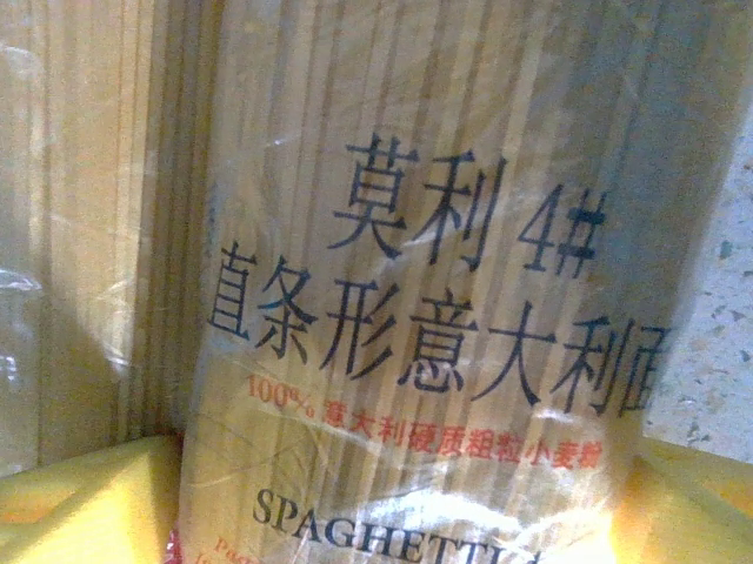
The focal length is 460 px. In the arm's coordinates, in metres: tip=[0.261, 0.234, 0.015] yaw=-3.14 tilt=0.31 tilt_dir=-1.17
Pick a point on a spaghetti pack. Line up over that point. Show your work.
Spaghetti pack: at (412, 294)
Going straight down, the gripper lands at: (385, 457)
Error right in the picture: about 0.006 m
Error up in the picture: about 0.039 m
Picture right, in the arm's axes = (cos(yaw), sin(yaw)) = (cos(-3.14), sin(-3.14)) = (-1.000, -0.002)
Picture up, in the arm's axes = (-sin(yaw), cos(yaw)) = (0.002, -1.000)
Move = error right * picture right + error up * picture up = 0.006 * (-1.000, -0.002) + 0.039 * (0.002, -1.000) = (-0.006, -0.039) m
Target = tip + move = (0.261, 0.234) + (-0.006, -0.039) = (0.255, 0.195) m
Distance to move = sqrt((-0.006)^2 + (-0.039)^2) = 0.039 m
Lined up to begin with (within 0.02 m)? 0.039 >= 0.02, so no
